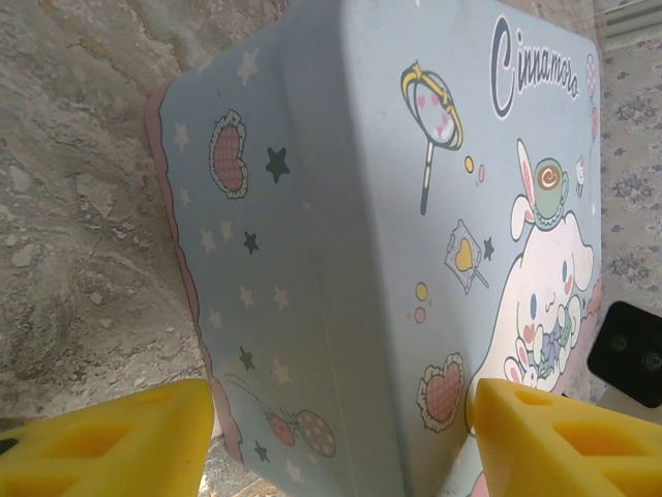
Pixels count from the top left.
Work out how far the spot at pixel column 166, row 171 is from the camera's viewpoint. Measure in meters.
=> 0.107 meters
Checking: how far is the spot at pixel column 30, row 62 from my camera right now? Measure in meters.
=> 0.090 meters
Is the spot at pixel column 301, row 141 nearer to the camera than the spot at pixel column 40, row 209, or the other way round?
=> the spot at pixel column 301, row 141
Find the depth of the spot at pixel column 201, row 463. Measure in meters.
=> 0.089 meters
